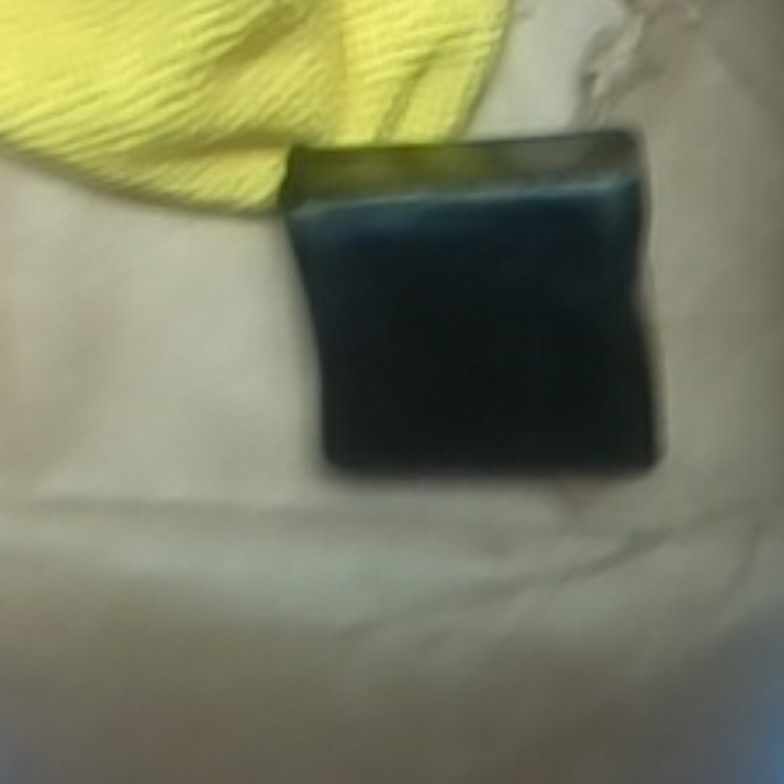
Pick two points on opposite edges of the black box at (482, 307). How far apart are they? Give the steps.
Real size ≈ 4.2 cm
Opposite edges: (308, 317), (643, 299)
Size in the image = √((643 − 308)² + (317 − 299)²) = 335 px
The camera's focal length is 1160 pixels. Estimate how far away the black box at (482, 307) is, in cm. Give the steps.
Depth = focal length × real size / size in the image = 1160 × 4.2 / 335 = 14.5 cm
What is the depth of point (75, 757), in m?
0.17
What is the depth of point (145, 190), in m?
0.17
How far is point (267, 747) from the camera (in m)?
0.17
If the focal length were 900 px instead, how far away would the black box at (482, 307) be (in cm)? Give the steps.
Depth = focal length × real size / size in the image = 900 × 4.2 / 335 = 11.3 cm
